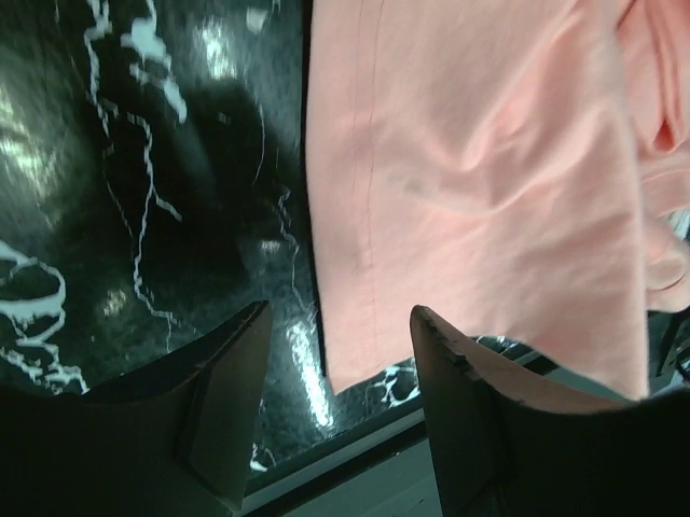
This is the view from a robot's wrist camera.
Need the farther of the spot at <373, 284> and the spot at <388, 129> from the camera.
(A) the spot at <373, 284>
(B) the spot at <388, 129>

A

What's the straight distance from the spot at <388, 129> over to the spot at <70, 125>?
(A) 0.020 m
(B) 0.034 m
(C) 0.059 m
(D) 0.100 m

D

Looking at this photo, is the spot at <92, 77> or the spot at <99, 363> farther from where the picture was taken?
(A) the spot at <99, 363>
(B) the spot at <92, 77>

A

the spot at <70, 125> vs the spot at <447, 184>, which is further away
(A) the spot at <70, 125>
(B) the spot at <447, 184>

B

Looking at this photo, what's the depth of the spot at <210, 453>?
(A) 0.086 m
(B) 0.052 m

A

